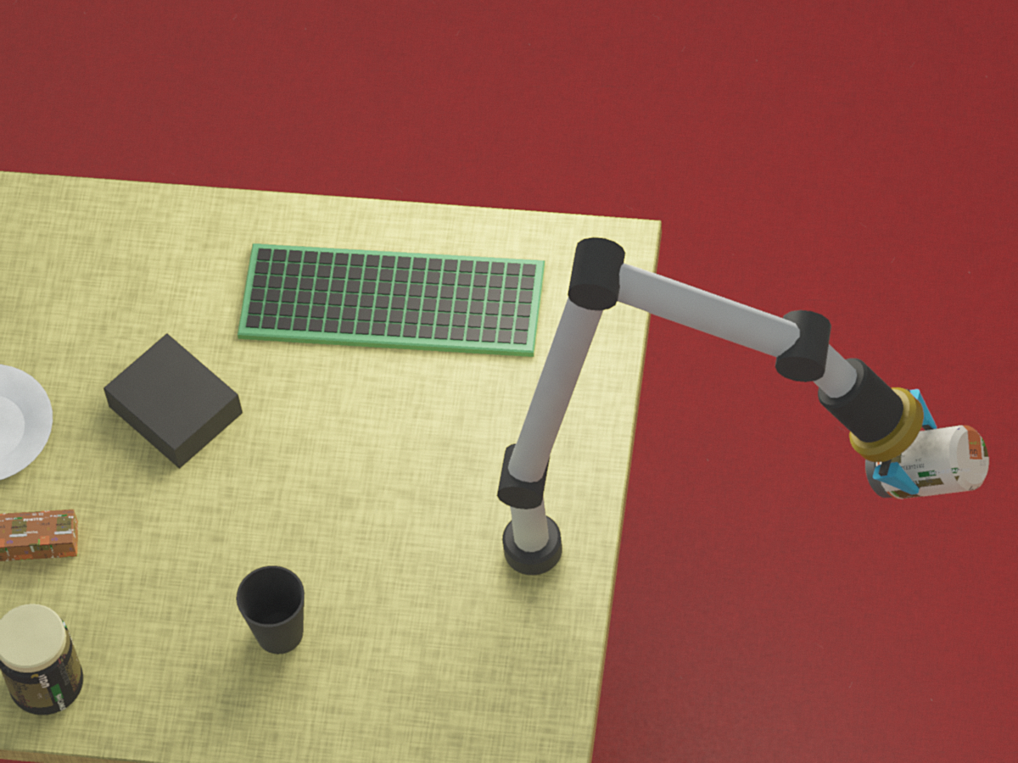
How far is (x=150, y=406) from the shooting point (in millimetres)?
4787

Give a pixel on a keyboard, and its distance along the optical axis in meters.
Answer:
[392, 299], 4.873 meters

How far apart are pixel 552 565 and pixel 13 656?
2.061ft

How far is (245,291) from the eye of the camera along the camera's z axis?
16.066 ft

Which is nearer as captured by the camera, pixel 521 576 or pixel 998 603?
pixel 521 576

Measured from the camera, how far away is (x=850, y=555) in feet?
18.305

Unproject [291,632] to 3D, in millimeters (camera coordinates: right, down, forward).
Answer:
(-247, 285, 4614)

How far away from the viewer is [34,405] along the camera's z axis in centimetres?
483.9

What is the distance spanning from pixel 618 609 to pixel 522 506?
1029 mm

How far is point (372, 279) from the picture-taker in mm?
4890

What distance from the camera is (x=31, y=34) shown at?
611.3 centimetres

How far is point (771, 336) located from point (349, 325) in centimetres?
80.1

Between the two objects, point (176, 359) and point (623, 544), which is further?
point (623, 544)

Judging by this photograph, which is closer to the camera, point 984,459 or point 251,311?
point 984,459

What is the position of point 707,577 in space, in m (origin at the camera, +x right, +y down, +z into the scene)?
(0.272, 0.270, 5.577)

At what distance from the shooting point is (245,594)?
4622 mm

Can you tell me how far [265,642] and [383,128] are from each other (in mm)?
1514

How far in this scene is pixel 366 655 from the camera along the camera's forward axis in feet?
15.274
